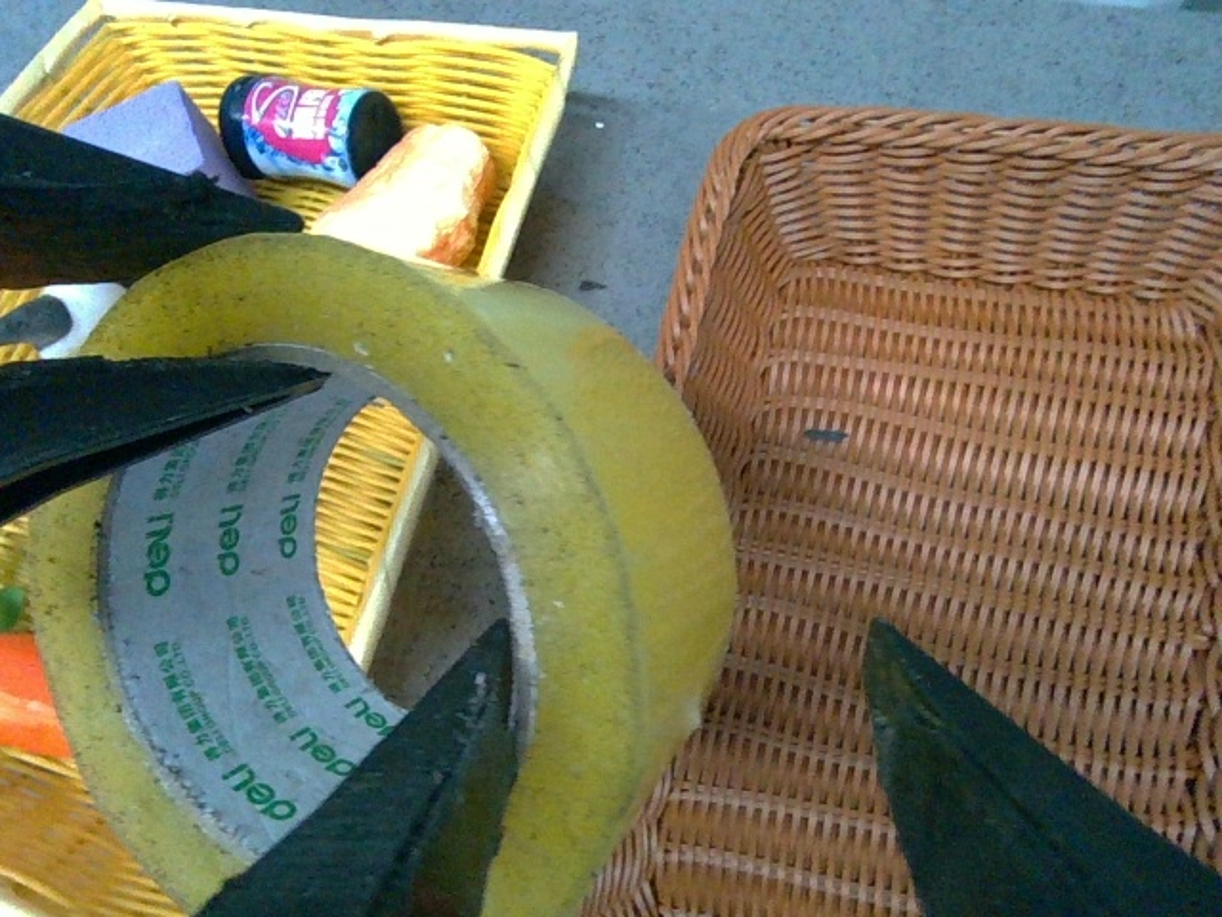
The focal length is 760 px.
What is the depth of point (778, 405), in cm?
31.4
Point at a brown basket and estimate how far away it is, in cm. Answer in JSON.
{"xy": [978, 300], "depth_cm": 31.8}
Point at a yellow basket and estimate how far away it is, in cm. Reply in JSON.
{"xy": [499, 81], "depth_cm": 35.3}
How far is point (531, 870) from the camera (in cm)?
9.4
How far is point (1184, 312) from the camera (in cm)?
30.2
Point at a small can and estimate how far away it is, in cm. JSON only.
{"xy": [287, 128], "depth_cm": 36.4}
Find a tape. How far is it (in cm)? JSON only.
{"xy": [214, 698], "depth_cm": 13.4}
